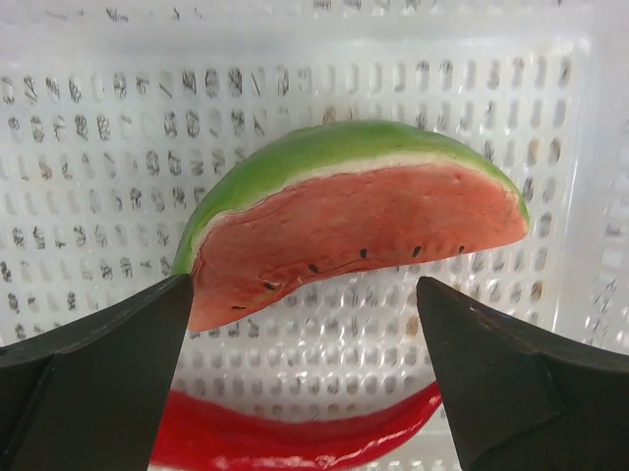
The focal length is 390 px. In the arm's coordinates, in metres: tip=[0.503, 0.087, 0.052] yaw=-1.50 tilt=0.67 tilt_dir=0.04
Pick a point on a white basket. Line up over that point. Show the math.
White basket: pixel (136, 100)
Spot straight below the gripper: (303, 285)
Offset right in the image ≈ -0.070 m
Offset up in the image ≈ 0.072 m
Image right, in the arm's axes = (cos(yaw), sin(yaw)) = (cos(-1.50), sin(-1.50)) = (0.071, -0.997)
Image up, in the arm's axes = (-sin(yaw), cos(yaw)) = (0.997, 0.071)
Move = offset right * image right + offset up * image up = -0.070 * (0.071, -0.997) + 0.072 * (0.997, 0.071) = (0.067, 0.075) m
New position = tip + move = (0.503, 0.087) + (0.067, 0.075) = (0.570, 0.162) m
Length of the move = sqrt(0.067^2 + 0.075^2) = 0.101 m
Lined up before moving (within 0.02 m)? 0.101 >= 0.02, so no
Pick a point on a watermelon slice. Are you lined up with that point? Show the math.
Watermelon slice: pixel (337, 198)
Spot straight below the gripper: (303, 285)
Offset right in the image ≈ 0.011 m
Offset up in the image ≈ 0.036 m
Image right, in the arm's axes = (cos(yaw), sin(yaw)) = (cos(-1.50), sin(-1.50)) = (0.071, -0.997)
Image up, in the arm's axes = (-sin(yaw), cos(yaw)) = (0.997, 0.071)
Move = offset right * image right + offset up * image up = 0.011 * (0.071, -0.997) + 0.036 * (0.997, 0.071) = (0.037, -0.008) m
New position = tip + move = (0.503, 0.087) + (0.037, -0.008) = (0.540, 0.079) m
Length of the move = sqrt(0.037^2 + (-0.008)^2) = 0.038 m
Lined up (within 0.02 m)? 0.038 >= 0.02, so no
